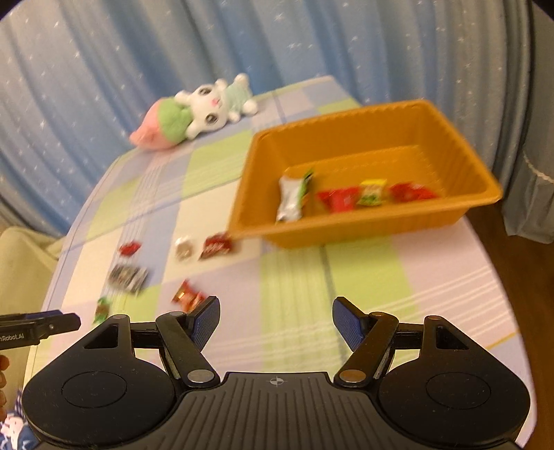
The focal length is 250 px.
What distance is the surface at [77, 201] from the camera at? Tell me briefly. 99.7 cm, roughly.
Please report the distance between the lens and the surface at [162, 225]. Tell me briefly. 41.2 cm from the camera.
Tell me how much more distant the surface at [107, 123] is than the surface at [388, 35]. Answer in a sentence. That's about 14.2 cm.
Out of the surface at [55, 288] and the surface at [326, 169], which is closer in? Tell me briefly. Closer: the surface at [326, 169]
Estimate, in the real 3D scene, the distance from the surface at [162, 225] to the surface at [388, 35]. Tell me briefly. Roughly 86.1 cm.
how far apart the surface at [77, 201] and the surface at [55, 288]
Tell me briefly. Close to 79.3 cm.
